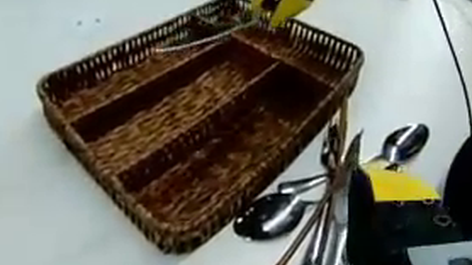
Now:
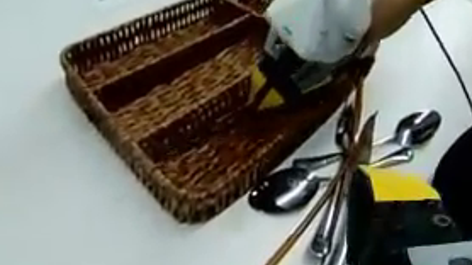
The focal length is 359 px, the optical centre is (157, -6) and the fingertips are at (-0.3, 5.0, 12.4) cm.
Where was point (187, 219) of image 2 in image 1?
[172, 250]
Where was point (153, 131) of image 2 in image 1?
[134, 162]
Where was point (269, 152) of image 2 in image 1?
[252, 180]
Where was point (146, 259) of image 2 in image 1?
out of view
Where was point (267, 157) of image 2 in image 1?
[250, 185]
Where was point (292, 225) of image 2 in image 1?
[280, 251]
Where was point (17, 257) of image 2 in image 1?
out of view
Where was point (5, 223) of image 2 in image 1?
out of view
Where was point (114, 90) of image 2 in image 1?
[93, 120]
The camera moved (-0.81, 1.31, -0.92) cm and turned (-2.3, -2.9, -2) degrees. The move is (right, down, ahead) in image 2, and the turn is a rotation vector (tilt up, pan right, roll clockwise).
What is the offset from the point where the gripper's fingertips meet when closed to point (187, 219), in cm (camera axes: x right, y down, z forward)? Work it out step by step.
Same point in image 1: (172, 250)
Lens distortion: too large to triangulate
Depth by eye ≈ 26.3 cm
Right of the camera ≈ 2.6 cm
Down from the camera ≈ 19.2 cm
Offset = (right, down, depth) − fingertips = (2.6, 19.2, 26.3) − (-0.3, 5.0, 12.4) = (2.9, 14.2, 13.9) cm
Between the fingers? no
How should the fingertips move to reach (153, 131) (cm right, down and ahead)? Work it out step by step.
Same point in image 1: (134, 162)
Lens distortion: too large to triangulate
Depth by eye ≈ 31.5 cm
Right of the camera ≈ -0.3 cm
Down from the camera ≈ 12.6 cm
Offset = (right, down, depth) − fingertips = (-0.3, 12.6, 31.5) − (-0.3, 5.0, 12.4) = (0.0, 7.6, 19.1) cm
Between the fingers? no
